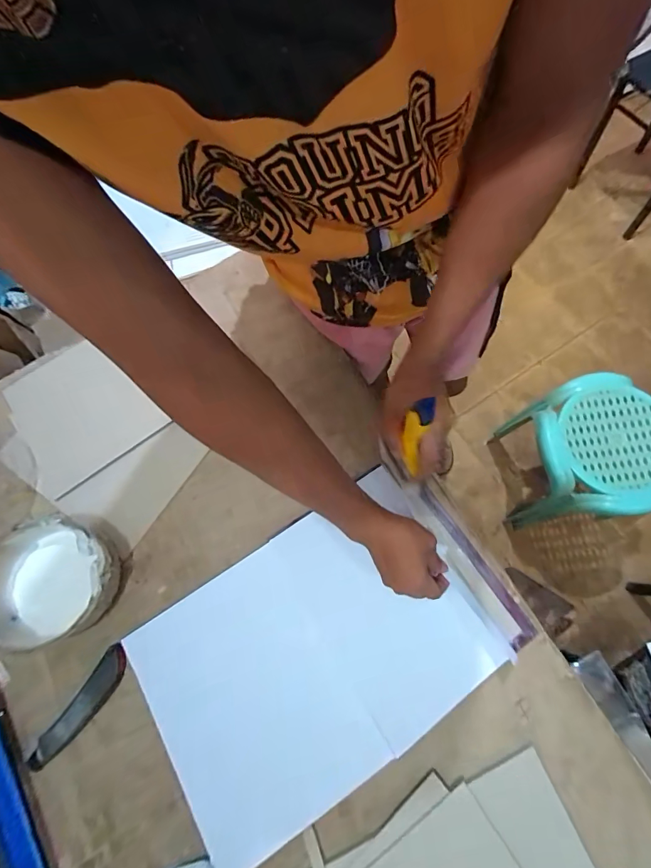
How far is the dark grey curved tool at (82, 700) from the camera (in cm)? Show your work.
Edges: (125, 651), (31, 771)
True span parallel to the image plane ≈ 18.0 cm
Apparent span = √((125 - 31)² + (771 - 651)²) = 152 px
Focal length ≈ 390 px
Depth = focal length · true span / apparent span = 390 · 18.0 / 152 = 46.2 cm
